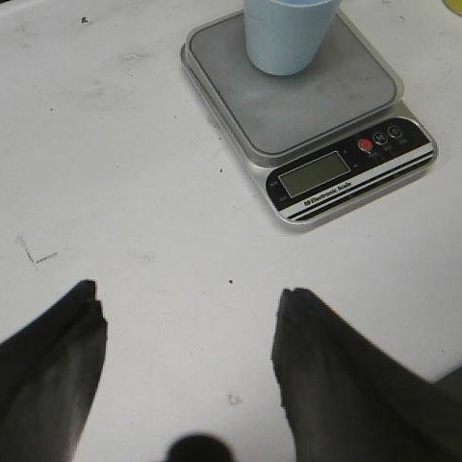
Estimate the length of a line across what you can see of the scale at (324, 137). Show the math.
Actual size ≈ 14.8 cm
Opposite edges: (234, 147), (381, 56)
Size in the image = √((381 − 234)² + (147 − 56)²) = 173 px
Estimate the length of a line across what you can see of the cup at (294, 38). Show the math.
Actual size ≈ 5.9 cm
Opposite edges: (245, 38), (323, 38)
Size in the image = 323 − 245 = 78 px
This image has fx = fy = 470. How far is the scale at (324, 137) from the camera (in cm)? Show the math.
Depth = focal length × actual size ÷ size in the image = 470 × 14.8 ÷ 173 = 40.2 cm
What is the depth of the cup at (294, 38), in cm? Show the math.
Depth = focal length × actual size ÷ size in the image = 470 × 5.9 ÷ 78 = 35.6 cm
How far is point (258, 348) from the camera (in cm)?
33.5
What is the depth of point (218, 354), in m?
0.333
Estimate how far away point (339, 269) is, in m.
0.359
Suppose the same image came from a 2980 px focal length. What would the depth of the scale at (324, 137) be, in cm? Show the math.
Depth = focal length × actual size ÷ size in the image = 2980 × 14.8 ÷ 173 = 254.9 cm
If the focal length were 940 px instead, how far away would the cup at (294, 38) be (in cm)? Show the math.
Depth = focal length × actual size ÷ size in the image = 940 × 5.9 ÷ 78 = 71.1 cm
